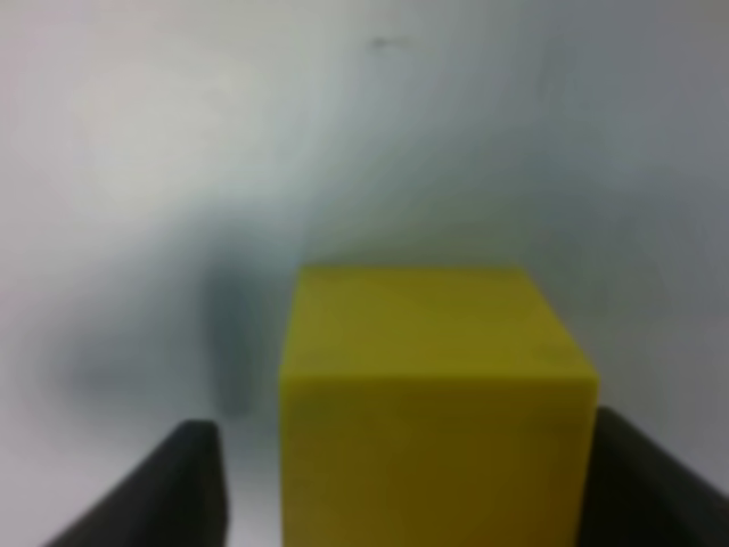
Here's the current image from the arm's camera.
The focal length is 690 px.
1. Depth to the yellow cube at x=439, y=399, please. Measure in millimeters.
102 millimeters
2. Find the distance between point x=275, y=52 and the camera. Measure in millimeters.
124 millimeters
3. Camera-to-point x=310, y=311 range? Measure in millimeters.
120 millimeters
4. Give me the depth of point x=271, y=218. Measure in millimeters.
135 millimeters
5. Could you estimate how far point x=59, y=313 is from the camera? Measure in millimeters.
139 millimeters
